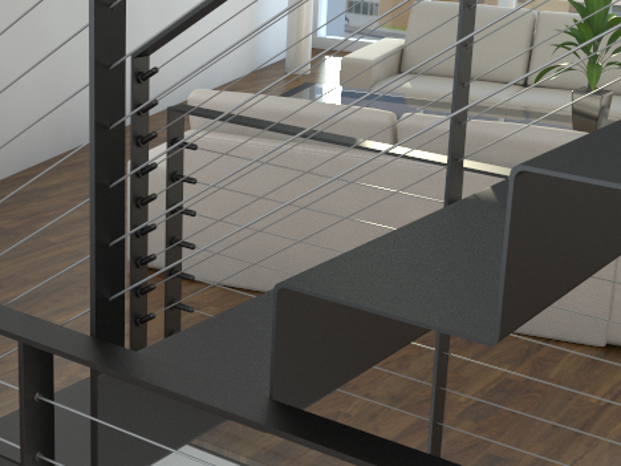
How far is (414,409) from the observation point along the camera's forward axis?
279cm

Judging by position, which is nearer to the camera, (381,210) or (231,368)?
(231,368)

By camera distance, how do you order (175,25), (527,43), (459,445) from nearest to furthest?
(175,25)
(459,445)
(527,43)

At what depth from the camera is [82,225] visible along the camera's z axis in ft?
13.1

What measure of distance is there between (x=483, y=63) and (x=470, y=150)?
8.53 ft

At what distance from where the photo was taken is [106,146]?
1.30 meters

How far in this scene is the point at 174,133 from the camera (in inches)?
100

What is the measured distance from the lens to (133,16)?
5.33 m

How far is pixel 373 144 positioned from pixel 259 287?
4.12ft

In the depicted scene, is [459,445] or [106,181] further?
[459,445]

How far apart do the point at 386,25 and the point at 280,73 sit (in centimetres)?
116

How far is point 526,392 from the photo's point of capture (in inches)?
114

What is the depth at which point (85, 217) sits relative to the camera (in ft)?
13.4

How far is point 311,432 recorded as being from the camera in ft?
3.75

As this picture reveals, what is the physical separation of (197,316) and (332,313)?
202cm

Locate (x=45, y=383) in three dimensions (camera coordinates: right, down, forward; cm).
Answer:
(-31, 17, 138)

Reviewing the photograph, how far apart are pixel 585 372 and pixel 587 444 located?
40cm

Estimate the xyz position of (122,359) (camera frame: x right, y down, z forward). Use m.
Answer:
(-0.20, 0.14, 1.28)

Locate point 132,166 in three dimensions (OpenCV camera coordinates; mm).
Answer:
(-373, -139, 2462)

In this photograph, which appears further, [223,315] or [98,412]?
[223,315]

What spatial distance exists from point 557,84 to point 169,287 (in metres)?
3.43

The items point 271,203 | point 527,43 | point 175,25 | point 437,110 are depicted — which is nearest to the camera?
point 175,25

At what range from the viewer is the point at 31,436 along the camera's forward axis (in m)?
1.38
